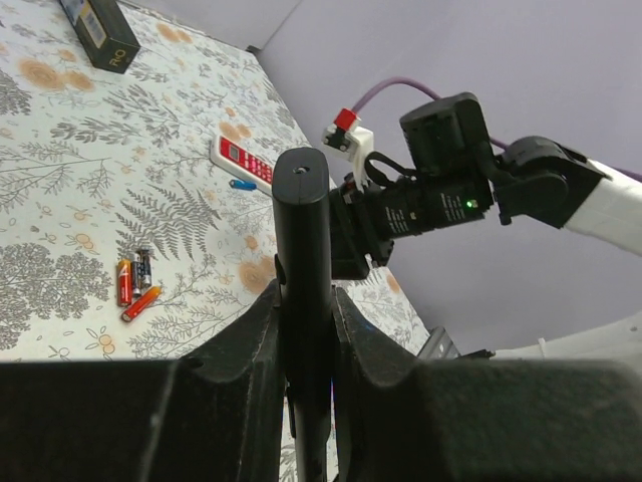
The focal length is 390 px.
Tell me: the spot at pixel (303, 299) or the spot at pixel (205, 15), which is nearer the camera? the spot at pixel (303, 299)
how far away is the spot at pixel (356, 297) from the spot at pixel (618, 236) 367 mm
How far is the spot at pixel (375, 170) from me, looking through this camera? 411 mm
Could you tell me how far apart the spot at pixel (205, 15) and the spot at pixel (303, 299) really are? 813 mm
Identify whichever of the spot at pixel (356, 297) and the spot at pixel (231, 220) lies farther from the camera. the spot at pixel (356, 297)
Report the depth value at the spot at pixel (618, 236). 348 mm
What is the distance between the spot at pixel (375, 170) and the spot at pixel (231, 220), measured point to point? 204 mm
